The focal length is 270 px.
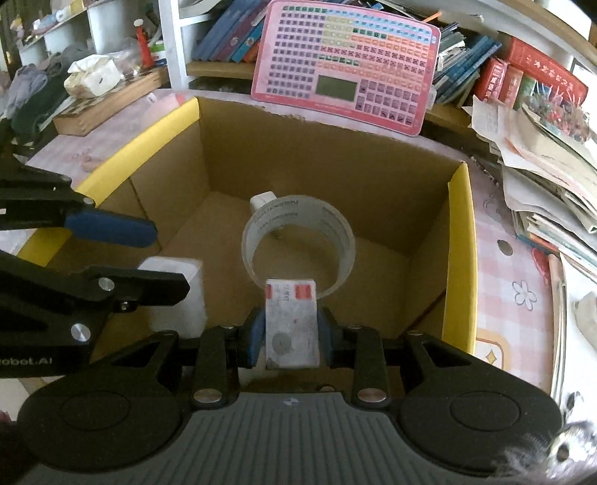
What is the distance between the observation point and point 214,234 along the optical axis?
27.6cm

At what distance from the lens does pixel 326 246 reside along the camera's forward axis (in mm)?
269

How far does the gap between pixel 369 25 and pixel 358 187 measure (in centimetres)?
36.3

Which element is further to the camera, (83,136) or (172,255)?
(83,136)

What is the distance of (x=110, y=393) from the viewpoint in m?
0.049

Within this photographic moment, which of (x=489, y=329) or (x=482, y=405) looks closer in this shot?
(x=482, y=405)

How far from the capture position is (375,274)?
0.252 meters

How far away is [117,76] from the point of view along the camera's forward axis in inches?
18.43

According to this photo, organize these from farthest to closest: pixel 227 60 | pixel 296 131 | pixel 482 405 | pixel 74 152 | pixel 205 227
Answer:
pixel 227 60 → pixel 74 152 → pixel 205 227 → pixel 296 131 → pixel 482 405

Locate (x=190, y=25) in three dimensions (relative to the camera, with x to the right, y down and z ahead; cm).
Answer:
(-22.4, -51.6, 46.0)

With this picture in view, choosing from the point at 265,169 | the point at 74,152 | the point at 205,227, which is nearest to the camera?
the point at 265,169

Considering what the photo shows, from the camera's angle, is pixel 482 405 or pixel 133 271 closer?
pixel 482 405

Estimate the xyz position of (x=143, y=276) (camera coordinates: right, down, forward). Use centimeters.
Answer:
(-6.3, 1.2, 10.9)

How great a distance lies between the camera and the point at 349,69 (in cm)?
40.2

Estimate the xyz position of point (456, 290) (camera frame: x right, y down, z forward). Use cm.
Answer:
(8.5, 2.1, 12.2)

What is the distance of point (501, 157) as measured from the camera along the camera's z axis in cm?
30.1

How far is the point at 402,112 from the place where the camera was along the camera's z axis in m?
0.407

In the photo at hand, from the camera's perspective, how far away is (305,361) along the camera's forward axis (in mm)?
125

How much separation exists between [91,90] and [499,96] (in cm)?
85.4

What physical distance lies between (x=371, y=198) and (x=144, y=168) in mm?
192

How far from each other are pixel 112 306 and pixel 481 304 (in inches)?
11.97

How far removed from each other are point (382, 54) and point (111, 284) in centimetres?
49.8

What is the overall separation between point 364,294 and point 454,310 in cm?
12.5
